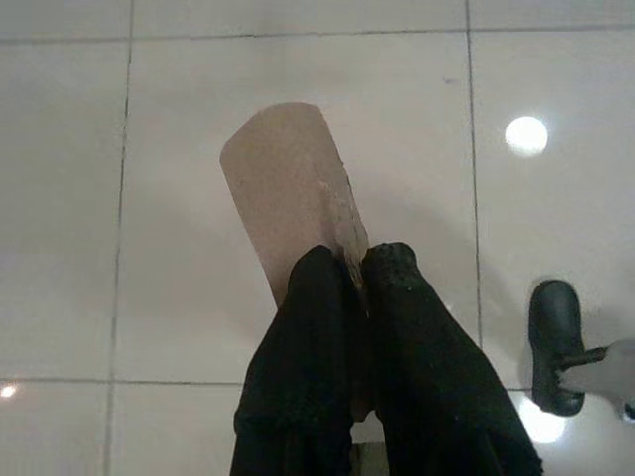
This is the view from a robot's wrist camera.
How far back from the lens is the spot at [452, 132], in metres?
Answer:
0.554 m from the camera.
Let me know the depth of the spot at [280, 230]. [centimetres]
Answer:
Estimated at 11.7 cm.
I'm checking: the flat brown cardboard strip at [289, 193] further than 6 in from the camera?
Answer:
no
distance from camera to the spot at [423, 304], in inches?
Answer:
2.7 in, roughly.
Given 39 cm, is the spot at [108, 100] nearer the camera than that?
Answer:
no
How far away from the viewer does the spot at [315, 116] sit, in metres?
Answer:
It's 0.118 m away.
